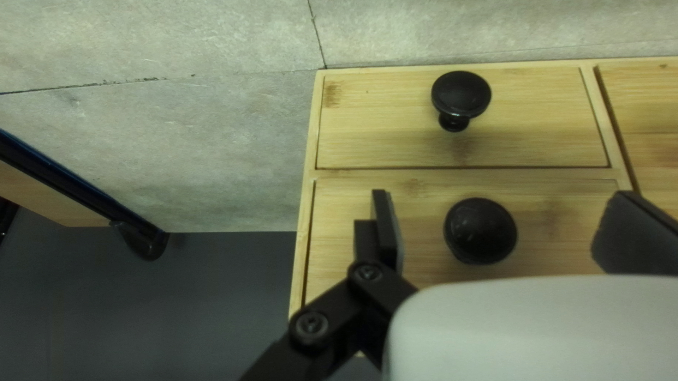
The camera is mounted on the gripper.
Query: Width across the round black knob at (460, 90), please. Answer in meters. Digits only.
Result: 0.029
Query: I'd like the distance from the camera to the drawer at (535, 128). Answer in meters. Digits only.
Result: 0.207
